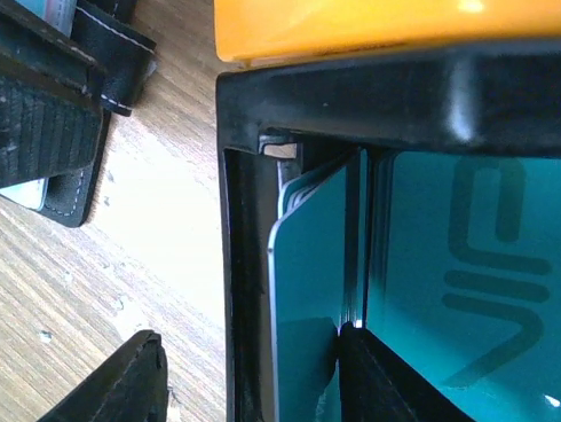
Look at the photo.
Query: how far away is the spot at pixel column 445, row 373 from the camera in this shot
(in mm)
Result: Approximately 118 millimeters.
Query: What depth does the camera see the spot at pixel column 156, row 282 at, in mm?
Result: Approximately 144 millimeters.
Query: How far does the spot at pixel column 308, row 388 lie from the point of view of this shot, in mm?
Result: Approximately 82 millimeters.
